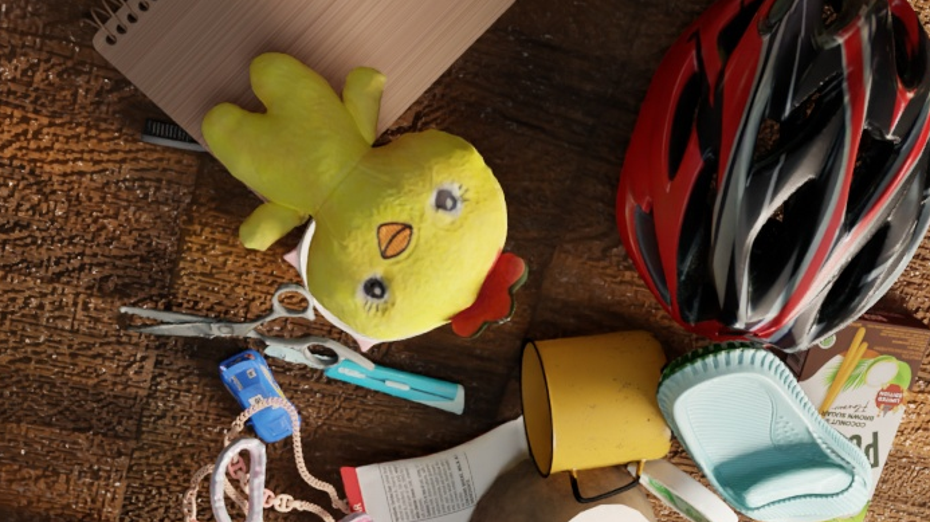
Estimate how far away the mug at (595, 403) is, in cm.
89.6
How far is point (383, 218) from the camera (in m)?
0.700
